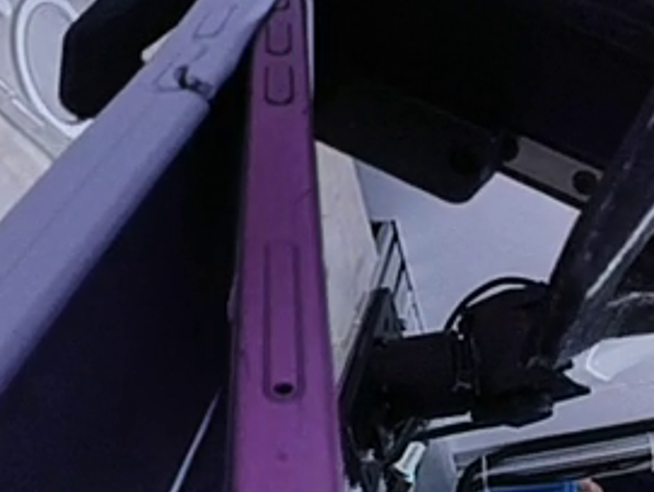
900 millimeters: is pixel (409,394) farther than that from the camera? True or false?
False.
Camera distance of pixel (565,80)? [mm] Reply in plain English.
The camera is separated from pixel (565,80) by 171 millimeters.
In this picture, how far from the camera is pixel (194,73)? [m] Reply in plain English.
The depth of pixel (194,73) is 0.100 meters.
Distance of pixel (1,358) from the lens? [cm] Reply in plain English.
The distance from the camera to pixel (1,358) is 6.6 centimeters.
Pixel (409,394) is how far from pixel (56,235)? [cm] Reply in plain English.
As the crow flies, pixel (56,235) to pixel (409,394) is 51.8 centimeters.
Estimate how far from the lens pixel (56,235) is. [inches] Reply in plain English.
Pixel (56,235) is at a depth of 3.0 inches.
